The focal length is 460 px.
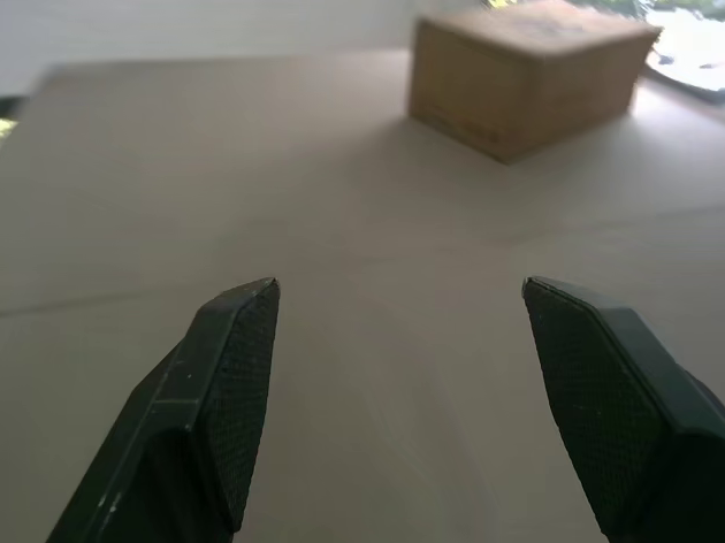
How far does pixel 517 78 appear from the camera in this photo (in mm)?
324

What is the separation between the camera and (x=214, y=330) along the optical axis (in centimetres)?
7.2

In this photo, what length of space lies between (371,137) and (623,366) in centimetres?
34.5

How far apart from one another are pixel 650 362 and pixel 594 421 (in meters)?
0.01

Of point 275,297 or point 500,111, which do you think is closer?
point 275,297

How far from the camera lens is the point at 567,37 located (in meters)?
0.35

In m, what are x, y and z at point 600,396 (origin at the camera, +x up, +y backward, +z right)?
(-0.019, -0.069, 0.036)

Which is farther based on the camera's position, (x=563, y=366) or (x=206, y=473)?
(x=563, y=366)

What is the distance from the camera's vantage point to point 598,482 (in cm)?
7.1

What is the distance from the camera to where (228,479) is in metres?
0.07

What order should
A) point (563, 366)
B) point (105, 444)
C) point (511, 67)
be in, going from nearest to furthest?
point (105, 444) → point (563, 366) → point (511, 67)

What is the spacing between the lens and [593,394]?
7.1cm

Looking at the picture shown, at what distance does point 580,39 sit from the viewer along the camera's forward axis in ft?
1.14

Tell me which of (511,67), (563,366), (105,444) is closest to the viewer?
(105,444)

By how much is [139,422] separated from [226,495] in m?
0.02

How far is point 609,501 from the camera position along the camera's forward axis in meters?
0.07

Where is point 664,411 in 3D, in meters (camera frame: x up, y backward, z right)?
(-0.018, -0.059, 0.039)

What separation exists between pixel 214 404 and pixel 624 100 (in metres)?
0.49

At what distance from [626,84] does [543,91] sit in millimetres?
142

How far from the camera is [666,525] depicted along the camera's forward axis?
0.199ft

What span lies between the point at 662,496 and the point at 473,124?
1.124 feet

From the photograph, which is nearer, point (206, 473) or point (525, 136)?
point (206, 473)

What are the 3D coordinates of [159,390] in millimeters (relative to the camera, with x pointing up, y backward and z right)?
(-17, -62, -28)
